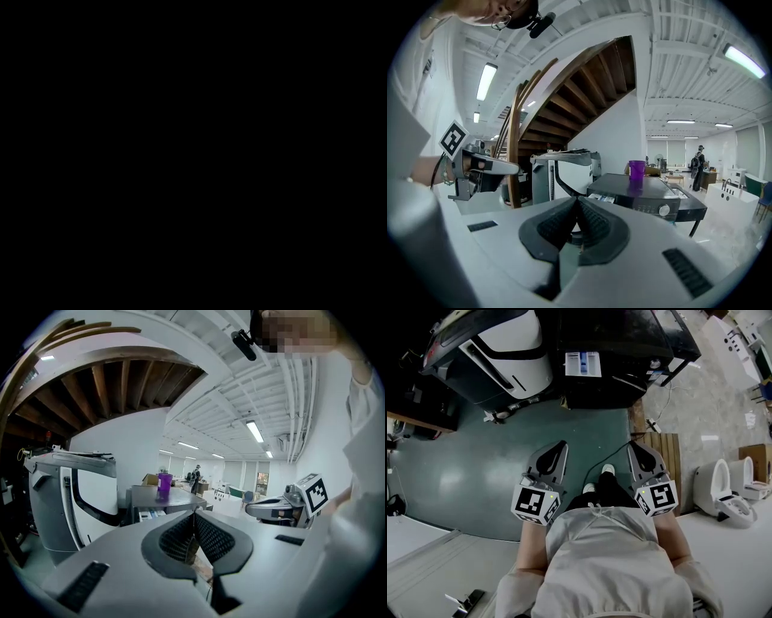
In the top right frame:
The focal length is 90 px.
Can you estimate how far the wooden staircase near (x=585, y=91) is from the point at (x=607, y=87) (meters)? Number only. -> 0.437
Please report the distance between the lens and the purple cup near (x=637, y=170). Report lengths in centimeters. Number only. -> 75.2
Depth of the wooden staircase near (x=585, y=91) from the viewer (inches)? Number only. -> 53.0
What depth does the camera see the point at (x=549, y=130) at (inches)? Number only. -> 66.4
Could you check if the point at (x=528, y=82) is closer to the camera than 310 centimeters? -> yes
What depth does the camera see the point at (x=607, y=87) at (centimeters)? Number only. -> 141.7
